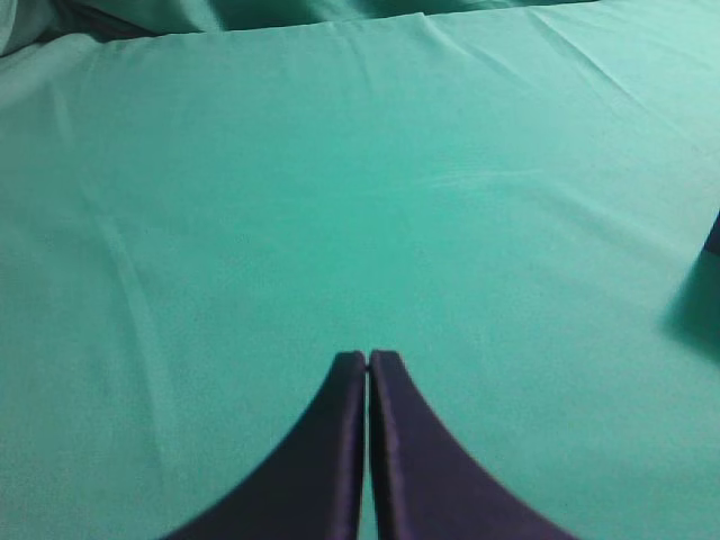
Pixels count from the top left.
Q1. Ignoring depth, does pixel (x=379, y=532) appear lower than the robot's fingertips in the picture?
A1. Yes.

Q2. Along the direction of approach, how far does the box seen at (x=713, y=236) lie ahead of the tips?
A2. 205 mm.

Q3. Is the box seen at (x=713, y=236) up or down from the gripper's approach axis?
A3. Down.

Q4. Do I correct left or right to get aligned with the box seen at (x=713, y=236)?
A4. Right.

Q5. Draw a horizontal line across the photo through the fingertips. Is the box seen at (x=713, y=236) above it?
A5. Yes.

